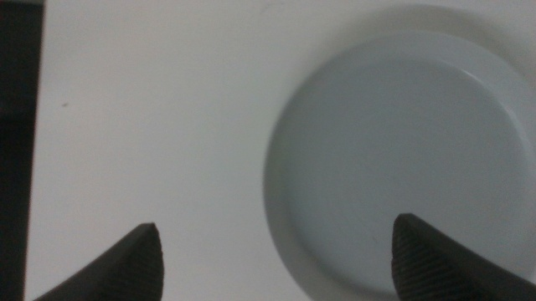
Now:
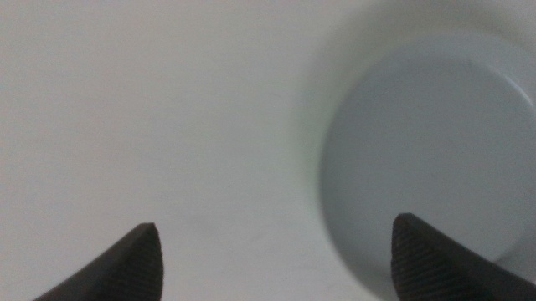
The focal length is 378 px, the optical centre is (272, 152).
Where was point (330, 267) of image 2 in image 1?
out of view
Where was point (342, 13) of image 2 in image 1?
out of view
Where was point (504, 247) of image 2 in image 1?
out of view
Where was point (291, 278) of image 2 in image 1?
out of view
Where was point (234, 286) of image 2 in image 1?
out of view
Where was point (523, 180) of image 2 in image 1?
out of view
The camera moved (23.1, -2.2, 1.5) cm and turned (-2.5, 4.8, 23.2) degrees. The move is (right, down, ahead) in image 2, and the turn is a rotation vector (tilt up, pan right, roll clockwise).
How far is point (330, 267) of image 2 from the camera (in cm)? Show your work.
Match in image 1: out of view, so can't triangulate
Depth by eye ≈ 25.4 cm
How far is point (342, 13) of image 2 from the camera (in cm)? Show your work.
Match in image 1: out of view, so can't triangulate
Depth by eye ≈ 24.7 cm
